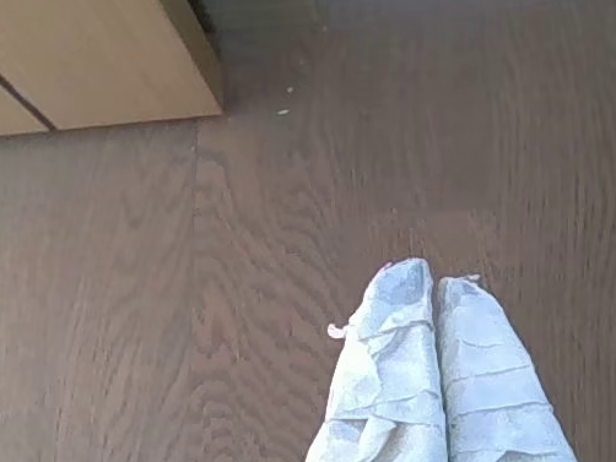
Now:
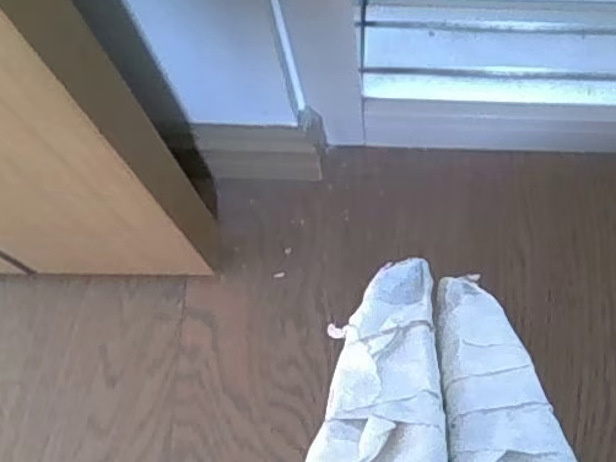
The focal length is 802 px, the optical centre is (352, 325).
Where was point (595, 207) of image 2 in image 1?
[580, 22]
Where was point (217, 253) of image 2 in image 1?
[225, 96]
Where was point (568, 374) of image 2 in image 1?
[566, 175]
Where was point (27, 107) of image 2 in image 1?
out of view
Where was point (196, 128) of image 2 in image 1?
out of view
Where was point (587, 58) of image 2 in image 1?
out of view
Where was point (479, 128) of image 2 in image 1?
out of view
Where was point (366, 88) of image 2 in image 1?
out of view
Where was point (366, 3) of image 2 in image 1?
out of view
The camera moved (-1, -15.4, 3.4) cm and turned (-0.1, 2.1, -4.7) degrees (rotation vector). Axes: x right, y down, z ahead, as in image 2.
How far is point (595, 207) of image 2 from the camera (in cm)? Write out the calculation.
Same point in image 1: (580, 22)
Lens distortion: small
Without the rotation = (580, 22) rotated by (0.1, -2.1, 4.7) degrees = (572, 42)
Parallax in y = 42 − 207 = -165 px
Pixels from centre = 42 − 325 = -283 px
Depth = (focal length × move down − pixels from centre × move ahead) / parallax = (802 × (-15.4) − (-283) × 3.4) / (-165) = (-12350.8 − (-962.2)) / (-165) = -11388.6 / (-165) = 69.0 cm
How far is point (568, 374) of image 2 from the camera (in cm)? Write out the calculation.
Same point in image 1: (566, 175)
Lens distortion: small
Without the rotation = (566, 175) rotated by (0.1, -2.1, 4.7) degrees = (546, 192)
Parallax in y = 192 − 374 = -182 px
Pixels from centre = 192 − 325 = -133 px
Depth = (focal length × move down − pixels from centre × move ahead) / parallax = (802 × (-15.4) − (-133) × 3.4) / (-182) = (-12350.8 − (-452.2)) / (-182) = -11898.6 / (-182) = 65.4 cm
